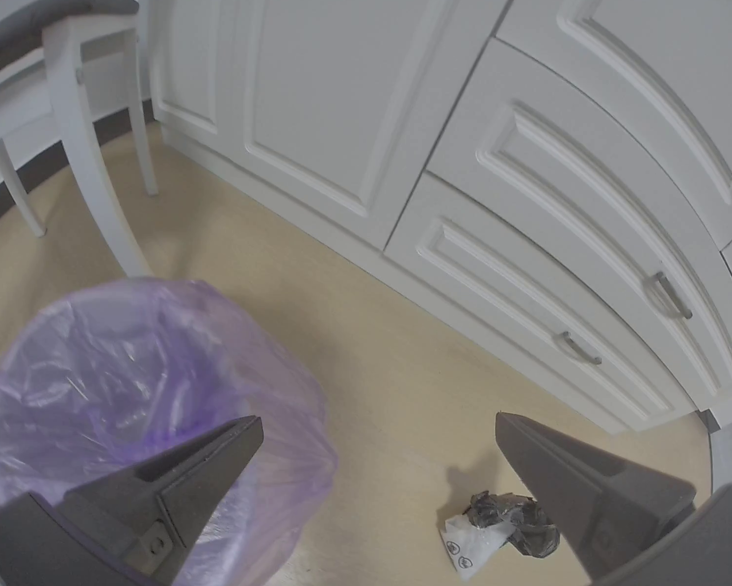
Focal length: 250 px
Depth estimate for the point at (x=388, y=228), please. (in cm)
42.6
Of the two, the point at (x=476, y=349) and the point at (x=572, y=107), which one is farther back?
point at (x=476, y=349)
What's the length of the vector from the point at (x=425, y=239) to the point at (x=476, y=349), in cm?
27.2
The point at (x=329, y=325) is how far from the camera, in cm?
45.2
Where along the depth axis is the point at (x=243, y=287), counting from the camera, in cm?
44.3
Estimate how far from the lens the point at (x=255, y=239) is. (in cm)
50.8
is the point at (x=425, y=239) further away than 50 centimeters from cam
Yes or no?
no
